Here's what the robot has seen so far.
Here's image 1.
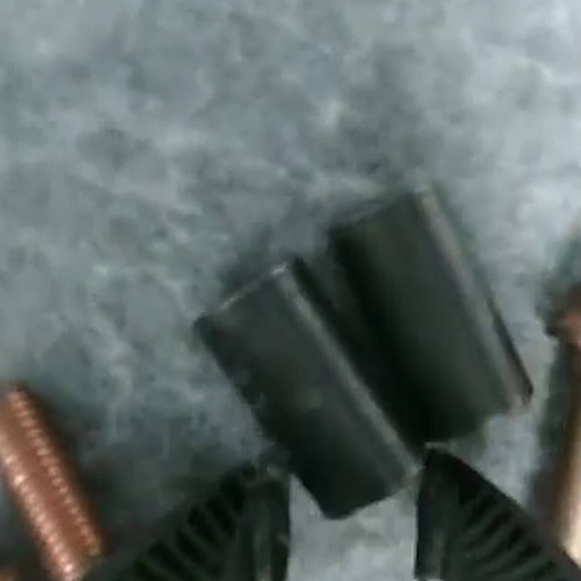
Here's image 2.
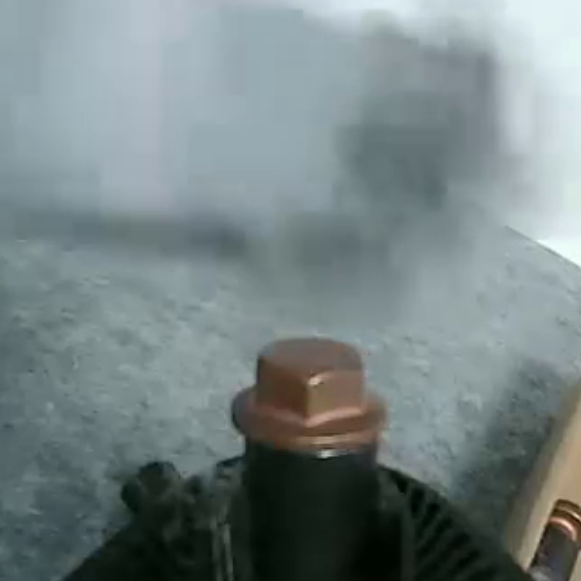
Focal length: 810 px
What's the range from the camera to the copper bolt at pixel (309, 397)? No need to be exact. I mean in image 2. Depth: 4 inches.
